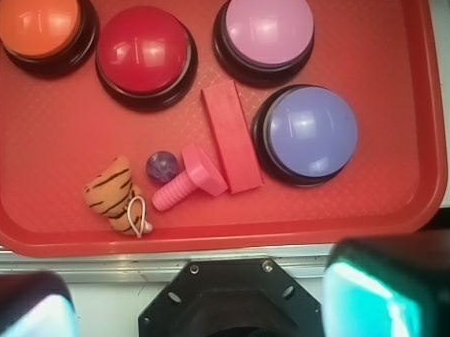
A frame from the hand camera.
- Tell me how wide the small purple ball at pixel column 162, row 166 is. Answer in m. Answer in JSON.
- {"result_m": 0.026}
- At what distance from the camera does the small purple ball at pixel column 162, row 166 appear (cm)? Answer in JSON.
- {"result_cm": 26.3}
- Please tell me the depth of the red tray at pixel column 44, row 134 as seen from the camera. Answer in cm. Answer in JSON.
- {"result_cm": 28.6}
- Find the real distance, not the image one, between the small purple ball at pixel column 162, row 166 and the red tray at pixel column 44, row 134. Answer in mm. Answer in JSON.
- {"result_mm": 113}
